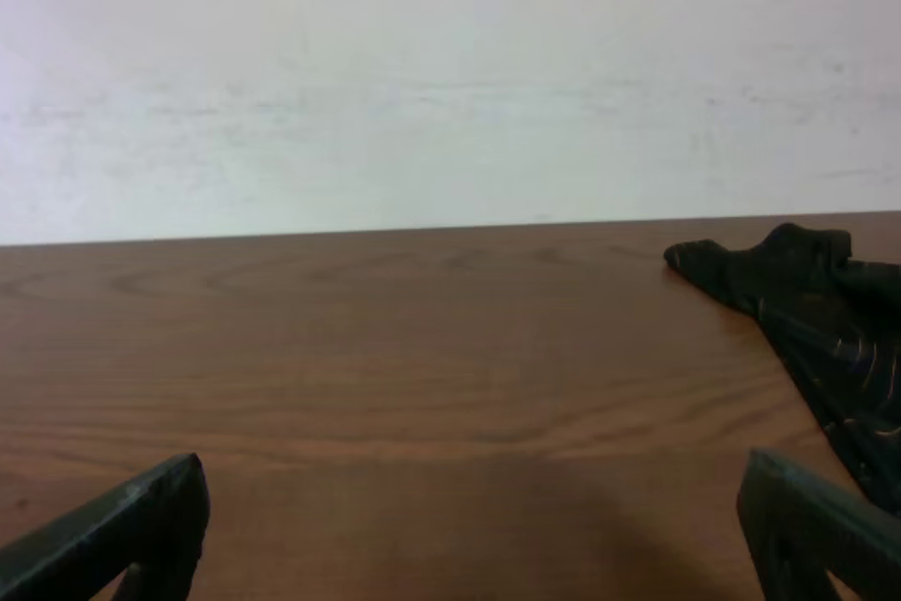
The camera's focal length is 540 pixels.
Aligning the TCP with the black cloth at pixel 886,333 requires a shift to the right.
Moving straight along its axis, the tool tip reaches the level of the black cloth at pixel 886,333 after 28.8cm.
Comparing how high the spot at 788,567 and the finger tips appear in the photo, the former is lower.
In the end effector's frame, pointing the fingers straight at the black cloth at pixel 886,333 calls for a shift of 31.4cm right and 12.1cm down.
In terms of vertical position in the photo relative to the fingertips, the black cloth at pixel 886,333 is further up.
